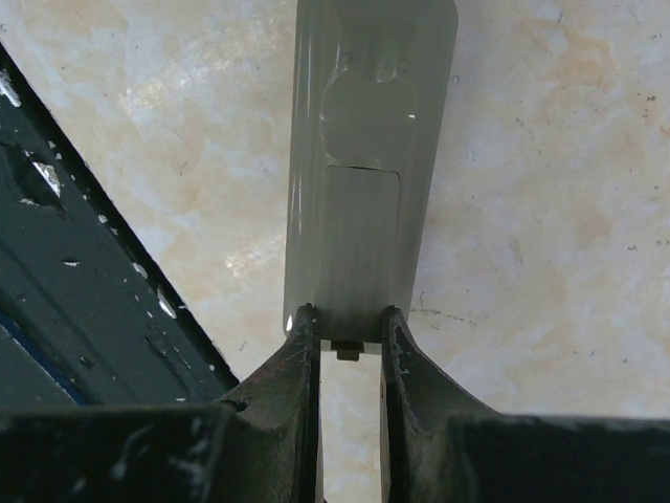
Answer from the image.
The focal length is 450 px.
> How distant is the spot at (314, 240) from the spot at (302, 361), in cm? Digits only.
5.6
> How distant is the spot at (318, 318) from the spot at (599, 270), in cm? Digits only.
12.8
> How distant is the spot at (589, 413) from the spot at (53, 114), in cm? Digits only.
26.8
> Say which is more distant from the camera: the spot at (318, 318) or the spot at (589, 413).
spot at (589, 413)
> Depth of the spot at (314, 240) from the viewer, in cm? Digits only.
14.7
